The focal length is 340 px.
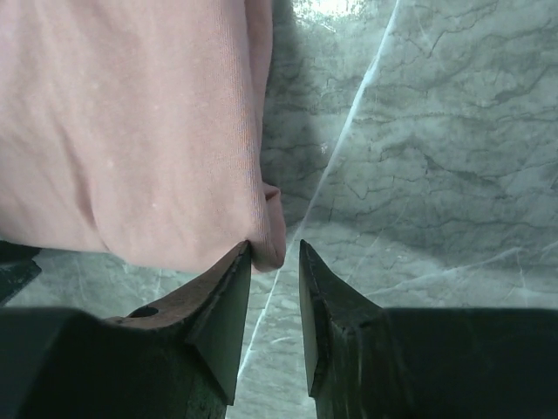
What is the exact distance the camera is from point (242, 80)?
0.126 m

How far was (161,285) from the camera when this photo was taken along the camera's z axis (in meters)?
0.241

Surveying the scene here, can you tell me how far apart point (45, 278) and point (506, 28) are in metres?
0.370

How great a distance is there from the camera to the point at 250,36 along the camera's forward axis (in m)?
0.132

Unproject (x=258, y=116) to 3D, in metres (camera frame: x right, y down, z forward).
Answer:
(-0.011, -0.038, 0.142)

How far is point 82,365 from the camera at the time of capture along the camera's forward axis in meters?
0.035

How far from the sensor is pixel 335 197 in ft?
0.519

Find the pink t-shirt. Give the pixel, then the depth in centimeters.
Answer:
(132, 131), 16.2 centimeters

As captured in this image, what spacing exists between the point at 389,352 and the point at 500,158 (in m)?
0.120

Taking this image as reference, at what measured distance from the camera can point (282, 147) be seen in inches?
6.21

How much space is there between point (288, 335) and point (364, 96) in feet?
0.486

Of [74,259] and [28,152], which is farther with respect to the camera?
[74,259]

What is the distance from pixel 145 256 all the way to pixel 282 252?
0.083 meters

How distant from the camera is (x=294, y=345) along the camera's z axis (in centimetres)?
21.3

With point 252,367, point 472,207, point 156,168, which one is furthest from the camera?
point 252,367

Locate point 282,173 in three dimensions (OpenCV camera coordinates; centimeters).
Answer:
(-0.1, -1.6, 16.3)

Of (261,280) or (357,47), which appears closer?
(357,47)

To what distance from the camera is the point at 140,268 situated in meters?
0.242
